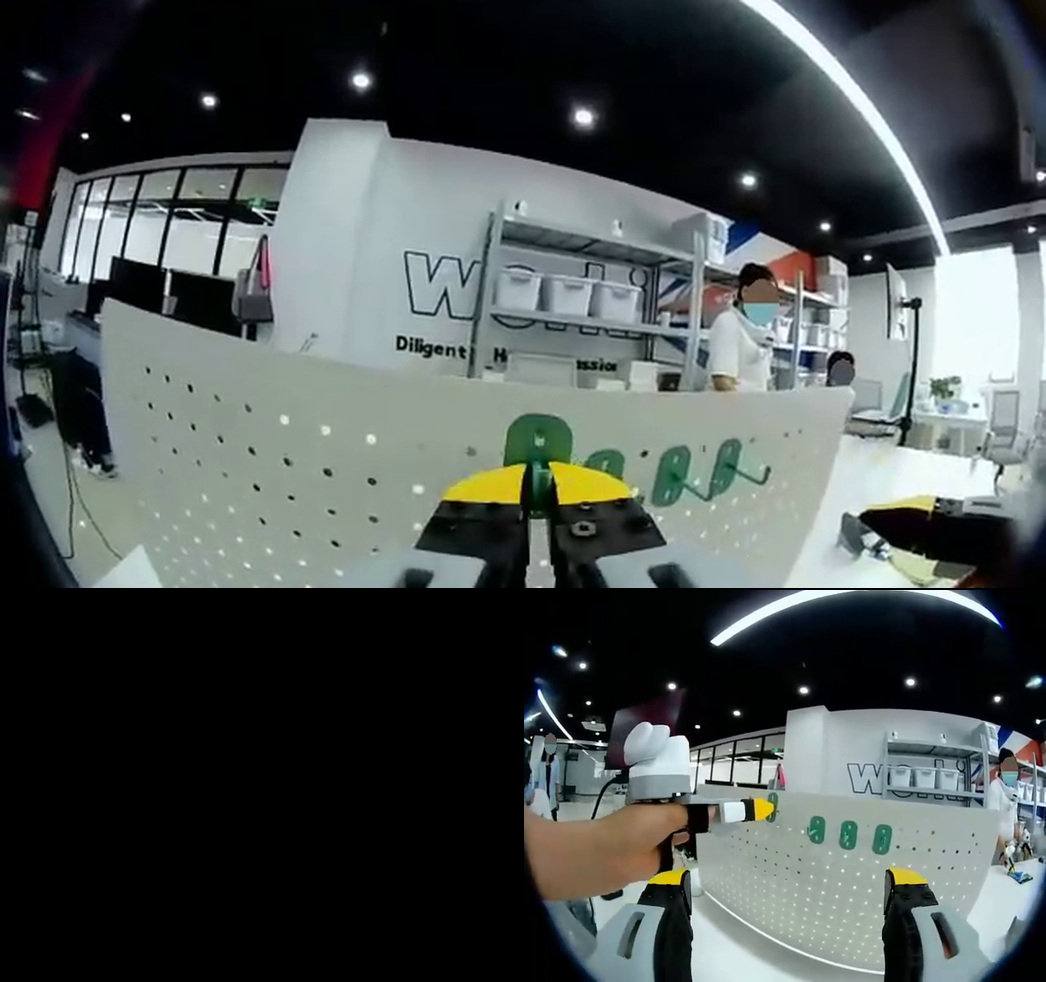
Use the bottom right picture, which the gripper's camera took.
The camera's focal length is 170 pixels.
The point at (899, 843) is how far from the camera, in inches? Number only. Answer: 8
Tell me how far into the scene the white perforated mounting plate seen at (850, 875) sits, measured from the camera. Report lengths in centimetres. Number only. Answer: 23
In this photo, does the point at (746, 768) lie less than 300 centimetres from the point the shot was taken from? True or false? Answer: false
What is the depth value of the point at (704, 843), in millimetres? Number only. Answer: 458
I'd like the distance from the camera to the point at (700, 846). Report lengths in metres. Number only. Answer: 0.47
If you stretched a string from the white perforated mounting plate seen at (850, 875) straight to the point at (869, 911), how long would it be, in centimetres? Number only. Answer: 8
